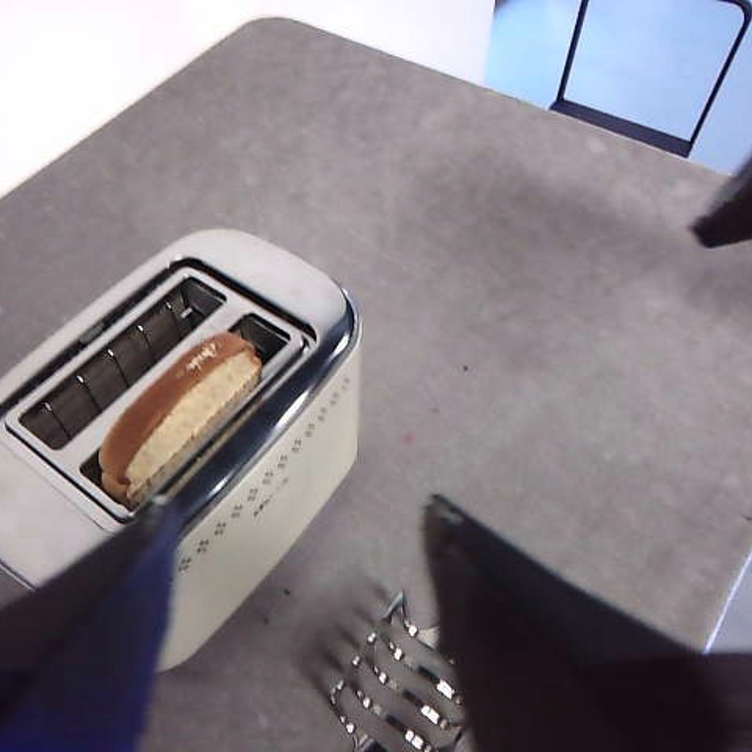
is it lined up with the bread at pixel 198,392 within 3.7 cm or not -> No
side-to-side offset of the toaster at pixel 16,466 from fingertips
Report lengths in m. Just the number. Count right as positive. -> -0.156
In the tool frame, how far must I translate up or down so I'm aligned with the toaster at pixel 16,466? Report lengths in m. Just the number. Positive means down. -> 0.111
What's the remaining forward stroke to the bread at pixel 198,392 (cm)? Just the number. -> 22.7
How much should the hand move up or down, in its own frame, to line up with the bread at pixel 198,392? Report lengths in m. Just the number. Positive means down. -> 0.065
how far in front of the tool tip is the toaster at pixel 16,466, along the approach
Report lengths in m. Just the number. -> 0.233
